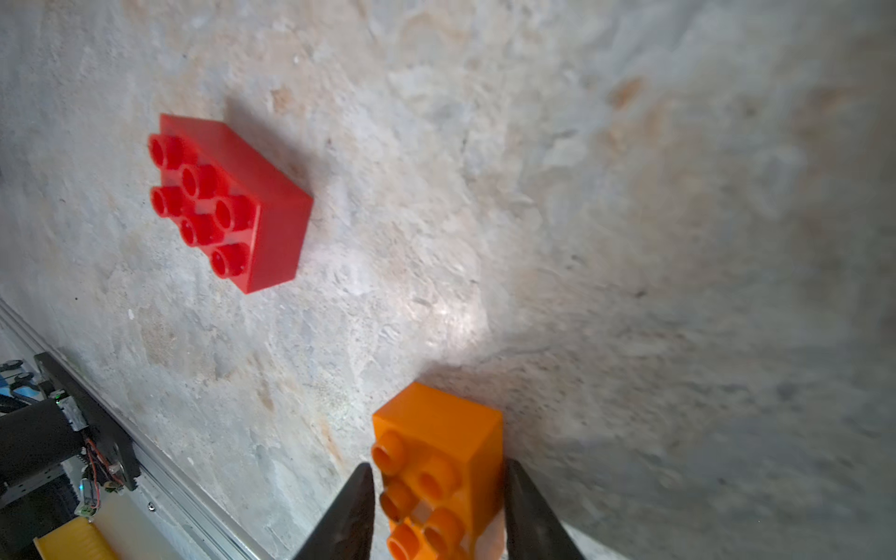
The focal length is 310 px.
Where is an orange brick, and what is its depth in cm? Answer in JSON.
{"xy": [437, 451], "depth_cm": 7.9}
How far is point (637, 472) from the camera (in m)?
0.077
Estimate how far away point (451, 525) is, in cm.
7.8
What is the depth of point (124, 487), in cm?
34.8
